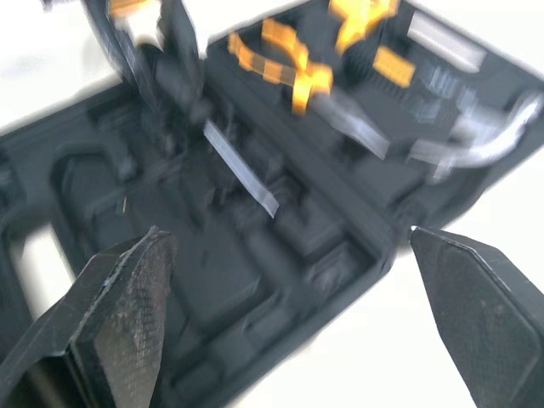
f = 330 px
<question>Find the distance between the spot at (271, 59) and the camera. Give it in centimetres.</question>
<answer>~27.2 cm</answer>
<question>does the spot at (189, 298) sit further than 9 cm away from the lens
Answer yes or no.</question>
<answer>yes</answer>
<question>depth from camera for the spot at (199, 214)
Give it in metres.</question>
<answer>~0.213 m</answer>
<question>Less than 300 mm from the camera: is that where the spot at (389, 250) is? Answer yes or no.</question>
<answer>yes</answer>
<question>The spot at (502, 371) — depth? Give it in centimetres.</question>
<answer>~6.1 cm</answer>
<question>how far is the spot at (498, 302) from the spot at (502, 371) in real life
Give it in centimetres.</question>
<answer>~1.3 cm</answer>
